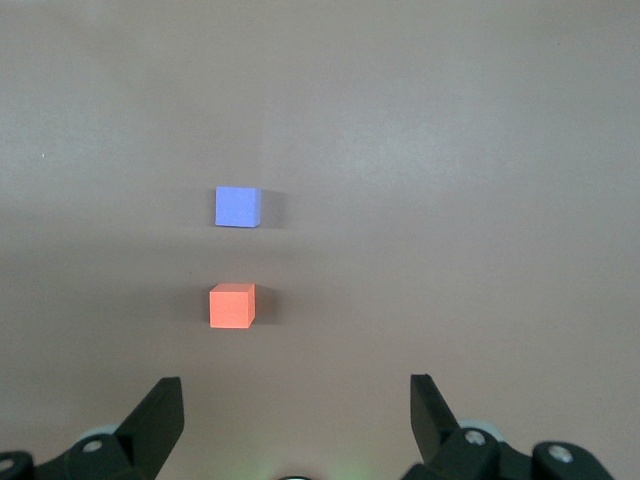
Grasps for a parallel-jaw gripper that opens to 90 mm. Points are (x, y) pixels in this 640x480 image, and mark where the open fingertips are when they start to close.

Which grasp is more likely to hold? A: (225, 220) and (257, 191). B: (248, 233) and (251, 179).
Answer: B

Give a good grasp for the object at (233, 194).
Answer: [[238, 228], [244, 184]]

